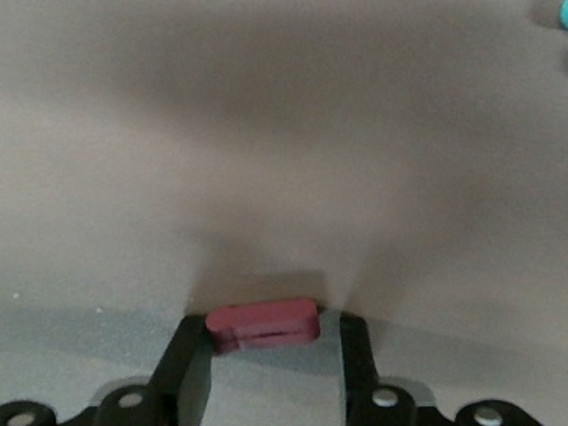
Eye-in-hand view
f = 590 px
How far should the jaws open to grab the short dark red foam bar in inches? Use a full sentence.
In reality, the short dark red foam bar is 0.4 in wide.
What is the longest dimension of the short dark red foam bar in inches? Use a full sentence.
In the real world, the longest dimension of the short dark red foam bar is about 1.1 in.
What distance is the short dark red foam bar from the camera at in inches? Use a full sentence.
The short dark red foam bar has a depth from the camera of 5.7 in.
